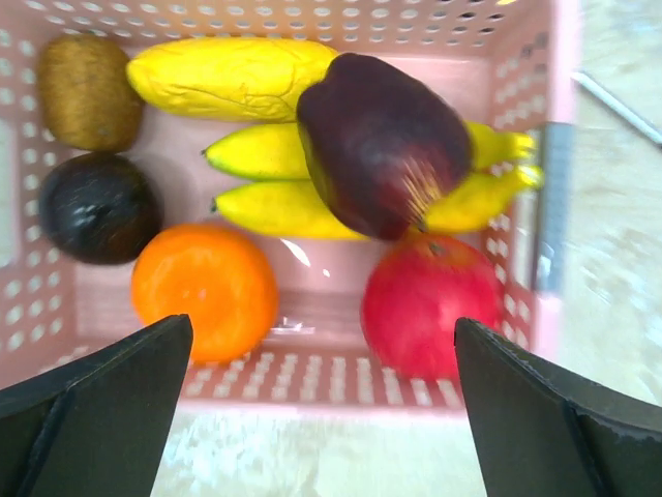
The estimated depth of the spot at (418, 382) from the camera is 24cm.
The spot at (187, 68) lies at a distance from the maroon fruit seen at (381, 145) of about 13cm.
The 3D distance between the pink basket seen at (313, 21) and the spot at (149, 189) comes to 13cm.
The scene depth at the maroon fruit seen at (381, 145) is 18cm.
The camera sees the pink basket seen at (313, 21) at a depth of 24cm.
